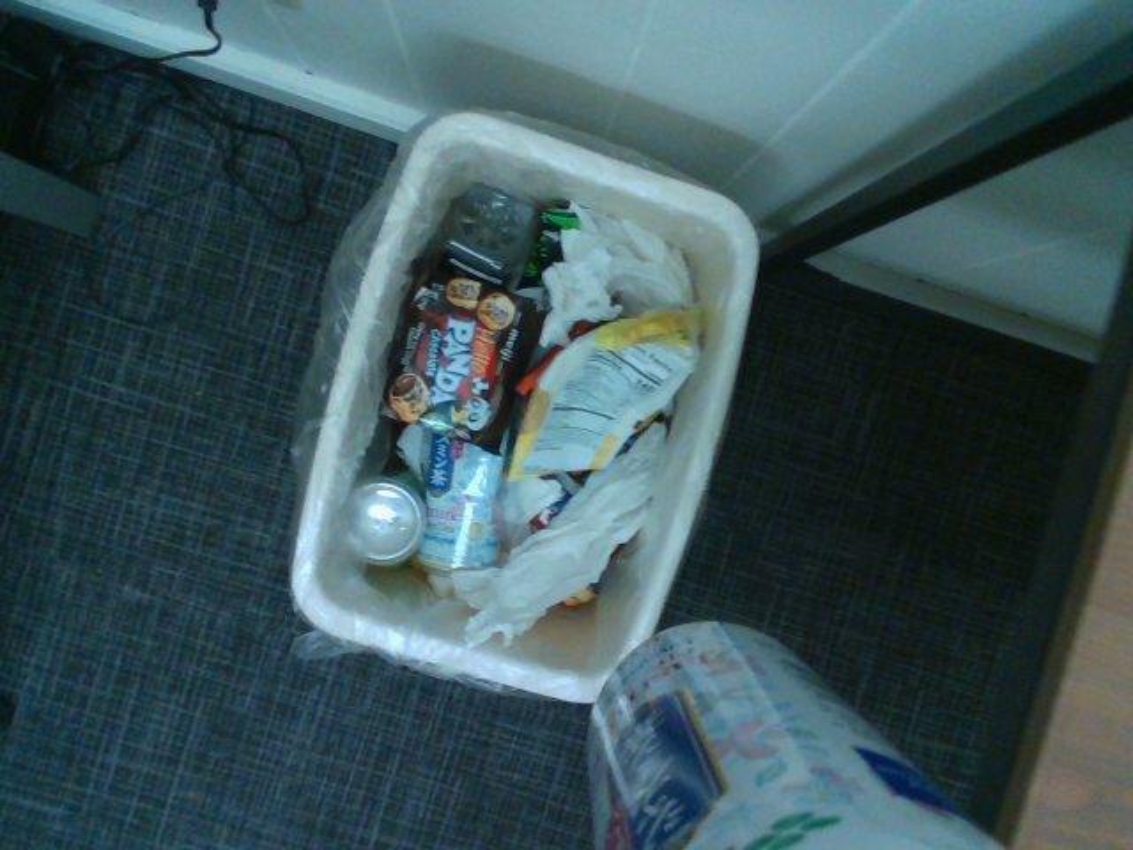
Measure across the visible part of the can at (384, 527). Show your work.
Actual span ≈ 5.5 cm
Edge pixels: (384, 477), (384, 565)
Span in the image = 565 - 477 = 88 px
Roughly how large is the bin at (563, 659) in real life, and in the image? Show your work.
Actual span ≈ 30.3 cm
Edge pixels: (438, 673), (606, 156)
Span in the image = √((606 - 438)² + (673 - 156)²) = 544 px
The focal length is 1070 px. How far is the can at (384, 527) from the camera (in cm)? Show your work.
Distance from the camera = focal length × actual span / span in the image = 1070 × 5.5 / 88 = 66.9 cm
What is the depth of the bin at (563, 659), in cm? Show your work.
Distance from the camera = focal length × actual span / span in the image = 1070 × 30.3 / 544 = 59.6 cm
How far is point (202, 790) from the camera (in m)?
0.787
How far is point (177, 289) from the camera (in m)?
0.766
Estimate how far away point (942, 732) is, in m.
0.833
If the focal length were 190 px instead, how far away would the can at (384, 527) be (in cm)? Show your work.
Distance from the camera = focal length × actual span / span in the image = 190 × 5.5 / 88 = 11.9 cm
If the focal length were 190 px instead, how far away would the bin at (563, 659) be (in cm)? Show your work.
Distance from the camera = focal length × actual span / span in the image = 190 × 30.3 / 544 = 10.6 cm
